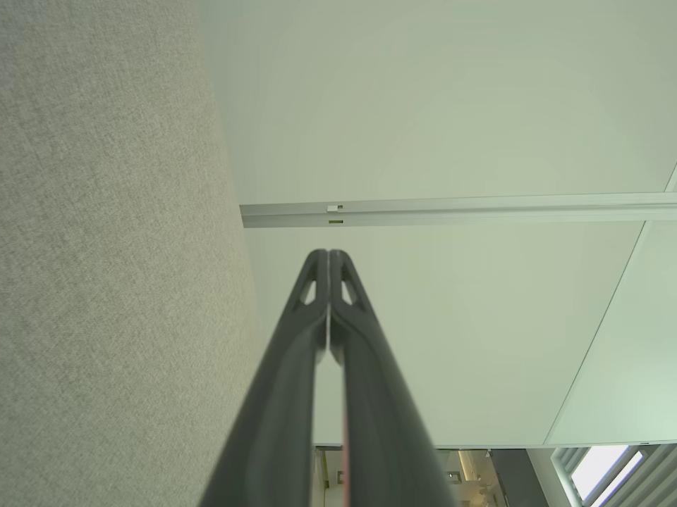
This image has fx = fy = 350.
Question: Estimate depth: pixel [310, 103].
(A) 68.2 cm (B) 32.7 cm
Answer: (A)

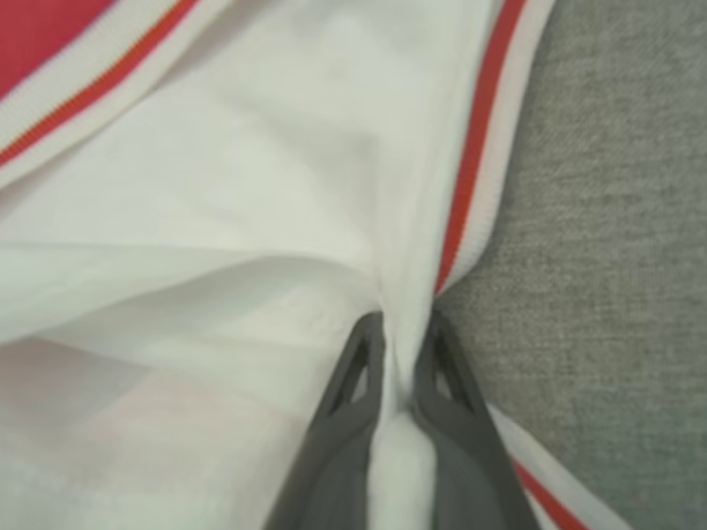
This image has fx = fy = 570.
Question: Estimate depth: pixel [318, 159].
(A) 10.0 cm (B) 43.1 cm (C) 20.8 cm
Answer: (A)

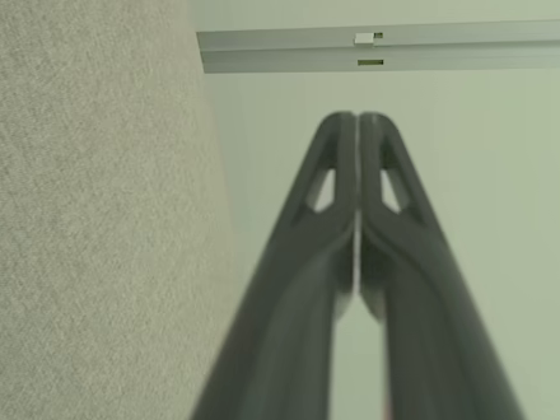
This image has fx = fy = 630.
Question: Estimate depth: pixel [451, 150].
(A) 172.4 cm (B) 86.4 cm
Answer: (B)

